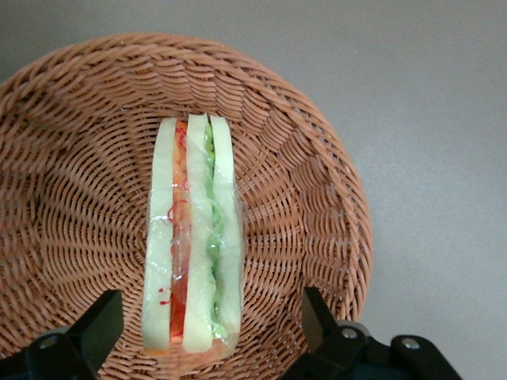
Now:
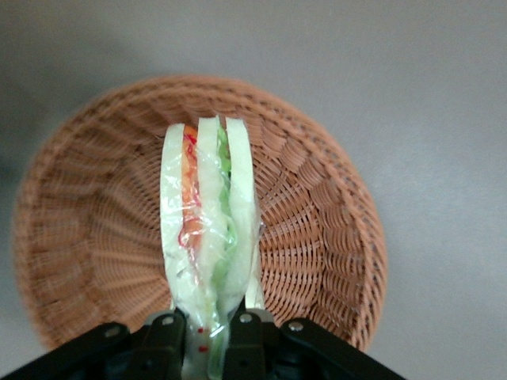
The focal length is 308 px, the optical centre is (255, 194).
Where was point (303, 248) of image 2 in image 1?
[283, 234]
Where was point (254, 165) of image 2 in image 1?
[233, 145]
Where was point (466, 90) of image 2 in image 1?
[447, 72]
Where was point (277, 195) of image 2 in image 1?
[256, 176]
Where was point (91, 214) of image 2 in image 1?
[41, 196]
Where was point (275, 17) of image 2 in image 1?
out of view
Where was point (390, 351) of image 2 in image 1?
hidden
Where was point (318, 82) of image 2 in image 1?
[301, 56]
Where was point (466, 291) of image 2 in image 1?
[441, 276]
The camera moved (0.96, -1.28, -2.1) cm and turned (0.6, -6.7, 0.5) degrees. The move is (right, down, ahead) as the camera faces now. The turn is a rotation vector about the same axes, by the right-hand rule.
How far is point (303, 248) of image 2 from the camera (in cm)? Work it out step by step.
Match in image 1: (283, 234)
Lens distortion: small
With the camera's turn undone = (283, 234) rotated by (-0.6, 6.7, -0.5) degrees = (320, 238)
Disparity in x = 320 - 303 = 17 px
Pixels from centre = 320 - 255 = 65 px
Depth = (focal length * move right - pixels from centre * move ahead) / disparity = (308 * 0.96 - 65 * (-2.1)) / 17 = (295.68 - (-136.5)) / 17 = 432.18 / 17 = 25.4 cm
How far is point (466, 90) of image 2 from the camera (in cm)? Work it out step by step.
Match in image 1: (447, 72)
Lens distortion: small
With the camera's turn undone = (447, 72) rotated by (-0.6, 6.7, -0.5) degrees = (499, 63)
Disparity in x = 499 - 466 = 33 px
Pixels from centre = 499 - 255 = 244 px
Depth = (focal length * move right - pixels from centre * move ahead) / disparity = (308 * 0.96 - 244 * (-2.1)) / 33 = (295.68 - (-512.4)) / 33 = 808.08 / 33 = 24.5 cm
